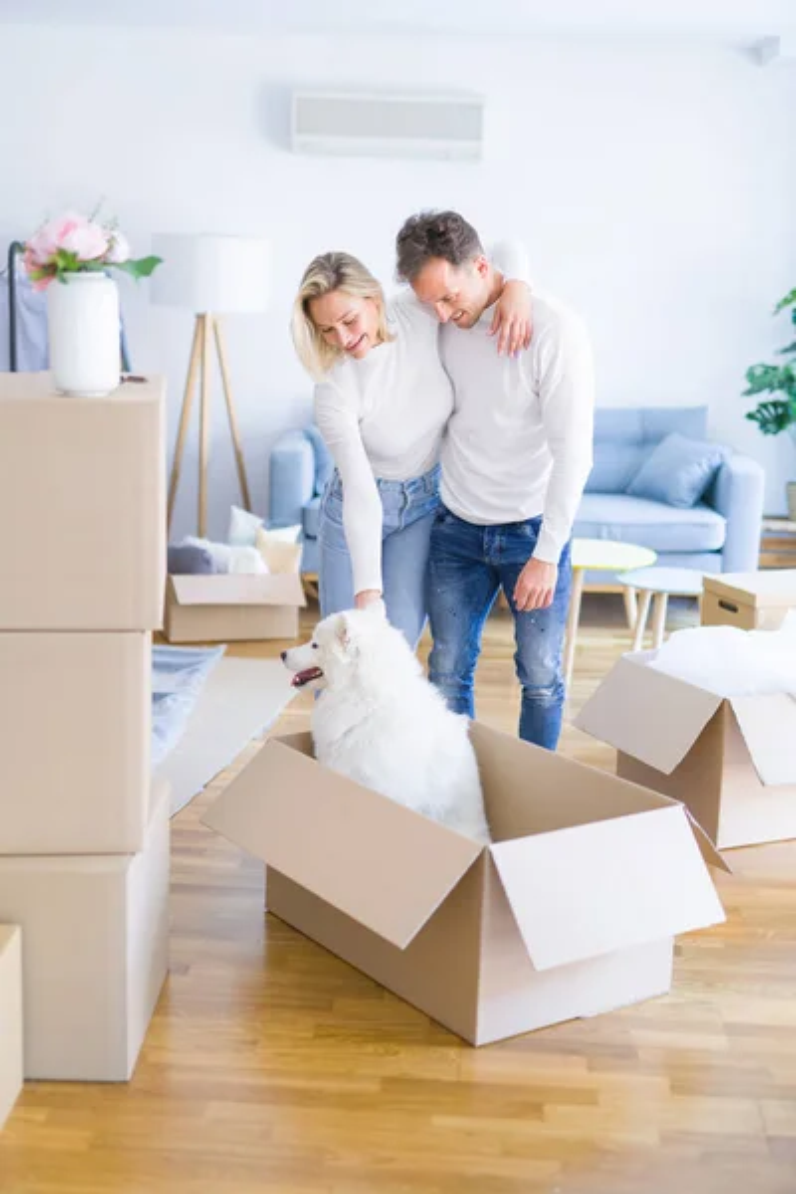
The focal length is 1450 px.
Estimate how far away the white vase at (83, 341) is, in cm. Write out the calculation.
Edges: (82, 273), (86, 396)
Actual size ≈ 17.7 cm
Size in the image = √((86 − 82)² + (396 − 273)²) = 123 px
Distance = focal length × actual size ÷ size in the image = 1450 × 17.7 ÷ 123 = 208.7 cm
